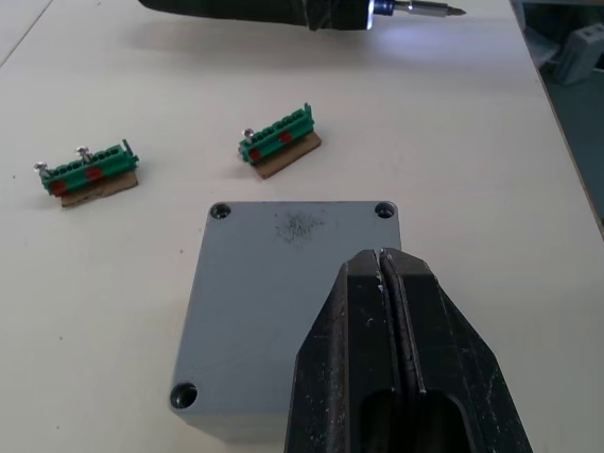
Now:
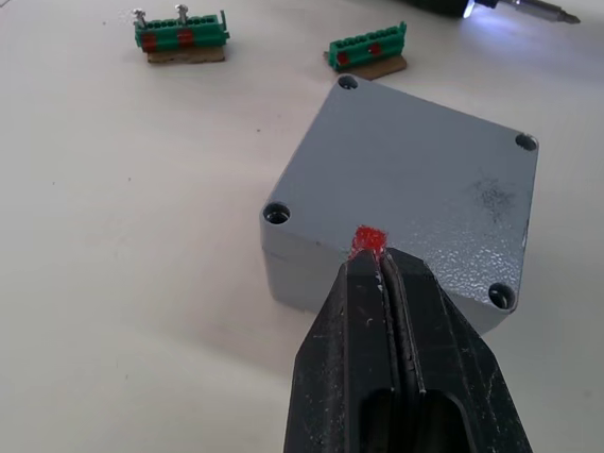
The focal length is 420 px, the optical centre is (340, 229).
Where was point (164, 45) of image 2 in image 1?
[74, 187]
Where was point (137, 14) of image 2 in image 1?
[39, 168]
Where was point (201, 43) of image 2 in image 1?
[110, 175]
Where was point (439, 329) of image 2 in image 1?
on the gripper
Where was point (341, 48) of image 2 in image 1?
[250, 146]
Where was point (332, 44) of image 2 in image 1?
[242, 143]
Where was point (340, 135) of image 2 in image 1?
[243, 279]
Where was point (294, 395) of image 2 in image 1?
on the gripper
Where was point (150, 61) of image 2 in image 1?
[64, 205]
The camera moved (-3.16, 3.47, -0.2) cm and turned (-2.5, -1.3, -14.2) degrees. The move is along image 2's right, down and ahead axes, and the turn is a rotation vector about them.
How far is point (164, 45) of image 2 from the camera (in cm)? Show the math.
Same point in image 1: (74, 187)
Lens distortion: small
Corrected for the turn = (74, 187) rotated by (2.5, 1.3, 14.2) degrees = (105, 107)
Disparity in y = 107 - 45 = 62 px
Pixels from centre = 107 - 229 = -122 px
Depth = (focal length · move down - pixels from centre · move ahead) / disparity = (420 · 3.47 - (-122) · (-0.2)) / 62 = (1457.4 - 24.4) / 62 = 1433 / 62 = 23.1 cm
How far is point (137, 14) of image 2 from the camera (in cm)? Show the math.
Same point in image 1: (39, 168)
Lens distortion: small
Corrected for the turn = (39, 168) rotated by (2.5, 1.3, 14.2) degrees = (76, 80)
Disparity in y = 80 - 14 = 66 px
Pixels from centre = 80 - 229 = -149 px
Depth = (focal length · move down - pixels from centre · move ahead) / disparity = (420 · 3.47 - (-149) · (-0.2)) / 66 = (1457.4 - 29.8) / 66 = 1427.6 / 66 = 21.6 cm
